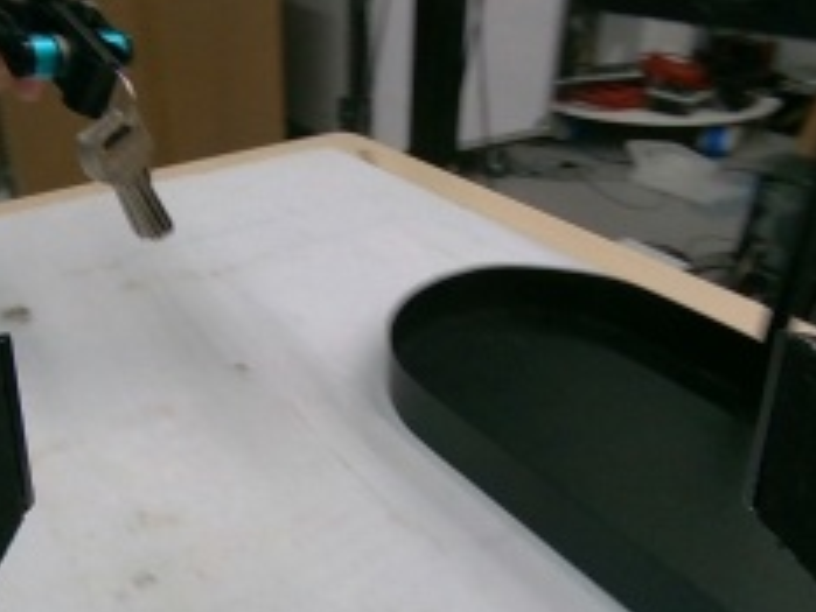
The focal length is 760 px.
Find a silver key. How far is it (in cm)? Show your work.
Position in the image: (117, 148)
Edges: (90, 176), (152, 153)
Size in the image = √((152 − 90)² + (176 − 153)²) = 66 px
Real size ≈ 2.5 cm
Depth = focal length × real size ÷ size in the image = 760 × 2.5 ÷ 66 = 28.8 cm
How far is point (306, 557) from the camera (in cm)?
29.3
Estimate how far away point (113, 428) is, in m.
0.367
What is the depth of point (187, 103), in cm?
202.3
